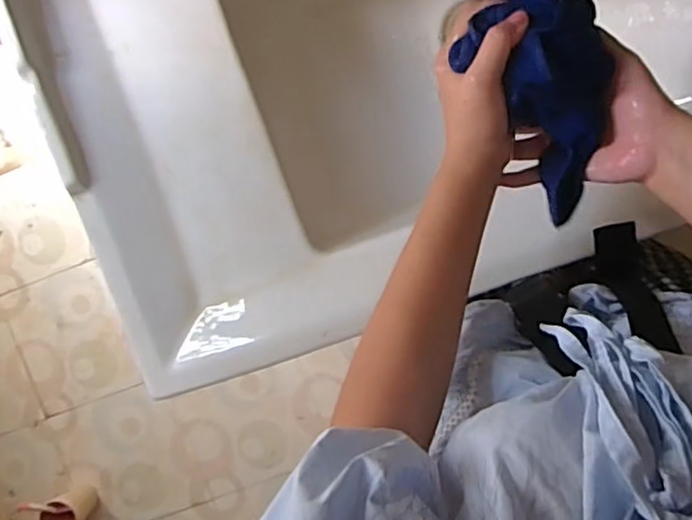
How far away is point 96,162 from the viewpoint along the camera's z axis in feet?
1.860

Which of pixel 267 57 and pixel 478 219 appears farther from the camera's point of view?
pixel 267 57

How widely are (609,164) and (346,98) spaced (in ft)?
0.892

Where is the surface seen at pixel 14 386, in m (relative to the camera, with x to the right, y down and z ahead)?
(-0.728, 0.275, 1.444)

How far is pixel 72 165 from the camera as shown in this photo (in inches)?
21.94

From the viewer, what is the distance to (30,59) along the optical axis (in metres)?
0.543

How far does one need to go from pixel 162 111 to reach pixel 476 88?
30.6 centimetres

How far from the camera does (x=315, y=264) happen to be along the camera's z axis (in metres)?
0.565

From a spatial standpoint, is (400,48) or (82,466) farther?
(82,466)

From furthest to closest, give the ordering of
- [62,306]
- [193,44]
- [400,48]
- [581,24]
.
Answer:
[62,306]
[400,48]
[193,44]
[581,24]

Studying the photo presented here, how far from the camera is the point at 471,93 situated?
389 mm

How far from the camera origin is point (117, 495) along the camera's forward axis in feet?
4.759

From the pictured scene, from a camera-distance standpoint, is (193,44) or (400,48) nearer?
(193,44)

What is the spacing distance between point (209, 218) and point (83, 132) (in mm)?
134

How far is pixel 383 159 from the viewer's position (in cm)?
60.4

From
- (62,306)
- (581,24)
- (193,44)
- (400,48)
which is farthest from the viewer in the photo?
(62,306)

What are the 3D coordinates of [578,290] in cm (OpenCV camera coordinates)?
(16.5, 2.1, 44.0)

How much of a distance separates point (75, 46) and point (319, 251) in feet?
0.930

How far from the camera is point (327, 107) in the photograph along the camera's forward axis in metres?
0.591

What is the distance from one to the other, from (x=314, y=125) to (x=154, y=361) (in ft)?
0.846

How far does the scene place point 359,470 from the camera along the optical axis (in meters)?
0.258

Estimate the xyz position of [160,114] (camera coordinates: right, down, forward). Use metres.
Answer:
(-0.166, -0.132, 0.566)

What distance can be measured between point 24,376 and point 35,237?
30.9cm
